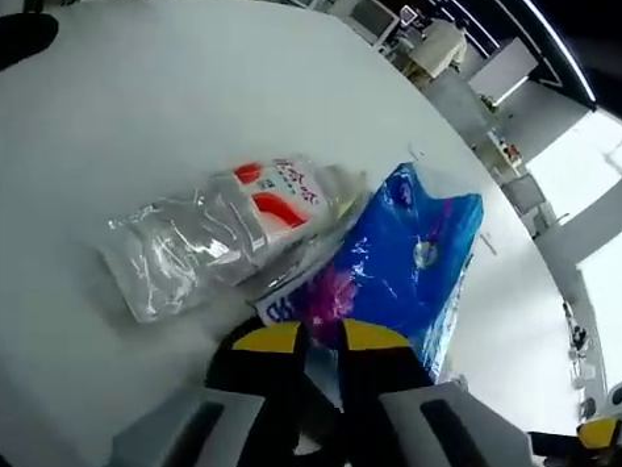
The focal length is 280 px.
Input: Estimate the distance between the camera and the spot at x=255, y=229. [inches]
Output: 4.8 in.
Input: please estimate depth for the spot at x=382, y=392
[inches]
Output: 2.7 in.
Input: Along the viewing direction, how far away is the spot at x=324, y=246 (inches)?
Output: 6.1 in.
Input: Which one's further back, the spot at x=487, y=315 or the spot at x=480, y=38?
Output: The spot at x=480, y=38.
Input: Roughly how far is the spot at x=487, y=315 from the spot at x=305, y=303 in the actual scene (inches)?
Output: 13.5 in.
